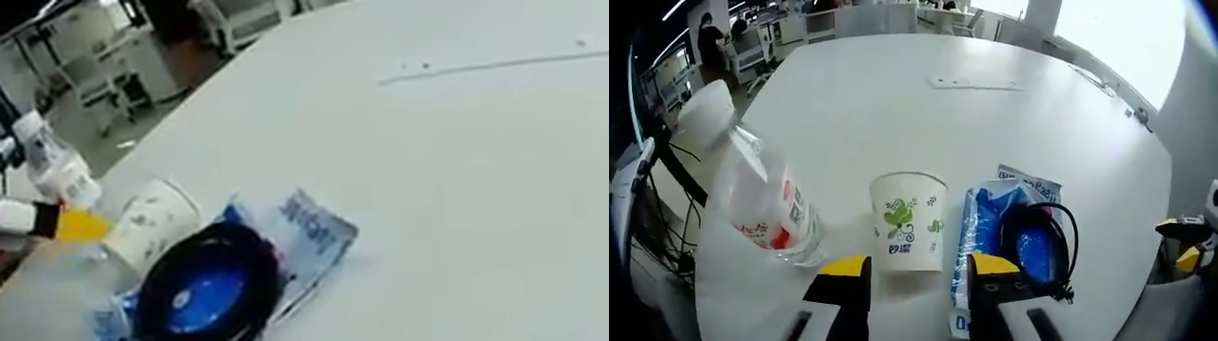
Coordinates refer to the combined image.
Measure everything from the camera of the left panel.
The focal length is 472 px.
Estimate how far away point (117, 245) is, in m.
0.393
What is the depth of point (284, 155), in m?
0.508
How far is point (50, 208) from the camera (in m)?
0.322
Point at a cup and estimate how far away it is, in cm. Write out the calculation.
Location: (153, 221)
Endpoints: (114, 256), (186, 195)
Size in pixels = √((186 − 114)² + (256 − 195)²) = 94 px
Actual size ≈ 8.4 cm
Distance from the camera = focal length × actual size ÷ size in pixels = 472 × 8.4 ÷ 94 = 42.2 cm
